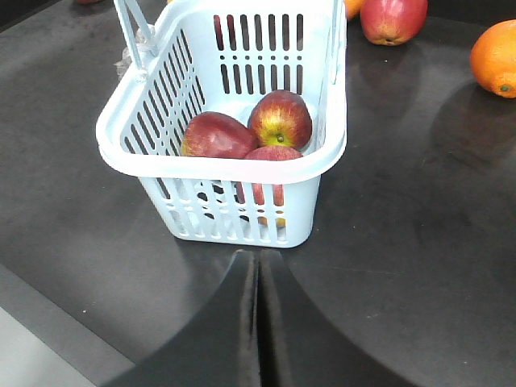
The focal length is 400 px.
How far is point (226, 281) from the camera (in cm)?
9.6
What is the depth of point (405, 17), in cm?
57.1
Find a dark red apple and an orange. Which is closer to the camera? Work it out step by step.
Dark red apple: pixel (214, 135), depth ≈ 41.7 cm
Orange: pixel (493, 52), depth ≈ 48.4 cm
Comparison: 41.7 < 48.4
Closer to the camera: dark red apple
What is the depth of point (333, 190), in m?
0.46
